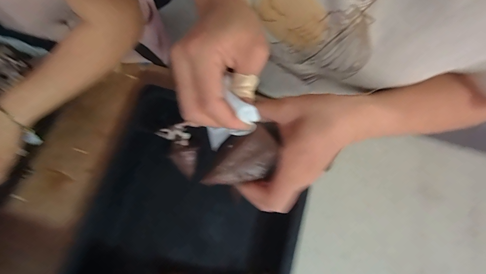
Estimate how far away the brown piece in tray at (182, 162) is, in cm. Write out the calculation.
Opposite edges: (188, 145), (188, 179)
Physical size ≈ 6.0 cm
Apparent size = 179 − 145 = 34 px
Focal length ≈ 260 px
Depth = focal length × physical size ÷ apparent size = 260 × 6.0 ÷ 34 = 45.9 cm
